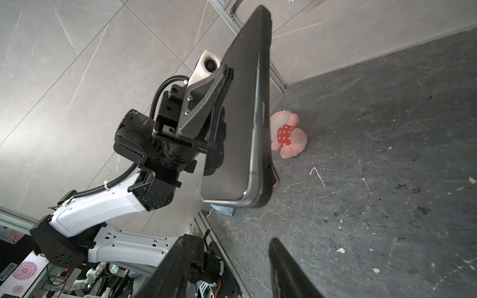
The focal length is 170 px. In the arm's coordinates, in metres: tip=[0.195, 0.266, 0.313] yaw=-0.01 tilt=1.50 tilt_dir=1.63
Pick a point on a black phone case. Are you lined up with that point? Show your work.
Black phone case: pixel (263, 108)
Where the gripper would land if it went straight down: below the picture
Gap right in the picture ~ 0.056 m
Gap up in the picture ~ 0.044 m
Picture right, in the arm's axes = (cos(yaw), sin(yaw)) = (cos(-0.01), sin(-0.01)) = (1.000, -0.010)
Picture up, in the arm's axes = (-sin(yaw), cos(yaw)) = (0.010, 1.000)
Move = gap right * picture right + gap up * picture up = 0.056 * (1.000, -0.010) + 0.044 * (0.010, 1.000) = (0.056, 0.043) m
Target = tip + move = (0.195, 0.266) + (0.056, 0.043) = (0.251, 0.309) m
Length of the move = sqrt(0.056**2 + 0.043**2) = 0.071 m
Lined up (within 0.02 m)? 0.071 >= 0.02, so no
